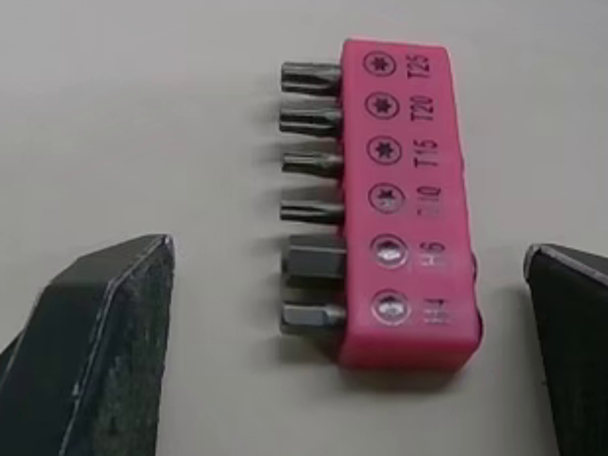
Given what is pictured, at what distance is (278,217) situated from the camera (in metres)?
0.109

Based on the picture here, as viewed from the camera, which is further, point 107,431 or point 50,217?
point 50,217

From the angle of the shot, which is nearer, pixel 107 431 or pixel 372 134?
pixel 107 431

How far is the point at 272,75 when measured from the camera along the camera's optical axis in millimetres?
124

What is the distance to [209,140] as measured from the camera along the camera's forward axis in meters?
0.117

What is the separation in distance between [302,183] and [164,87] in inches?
1.14

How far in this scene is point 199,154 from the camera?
11.5 cm

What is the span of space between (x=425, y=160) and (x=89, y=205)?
0.047m

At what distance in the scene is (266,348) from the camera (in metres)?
0.099

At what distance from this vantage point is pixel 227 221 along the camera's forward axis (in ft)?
0.357

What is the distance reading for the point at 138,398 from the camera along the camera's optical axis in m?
0.084

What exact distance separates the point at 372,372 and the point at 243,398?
0.055 ft

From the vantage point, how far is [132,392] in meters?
0.081

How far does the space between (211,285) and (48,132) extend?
0.124 ft

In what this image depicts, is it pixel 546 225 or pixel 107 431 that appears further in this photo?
pixel 546 225

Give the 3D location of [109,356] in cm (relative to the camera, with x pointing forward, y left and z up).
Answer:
(7.0, 1.8, -1.2)

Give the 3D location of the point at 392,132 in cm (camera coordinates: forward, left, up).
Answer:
(10.7, -1.2, 1.3)

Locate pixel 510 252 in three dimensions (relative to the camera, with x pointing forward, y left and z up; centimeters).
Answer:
(10.6, -2.8, -0.3)

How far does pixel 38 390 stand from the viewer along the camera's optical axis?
0.208ft
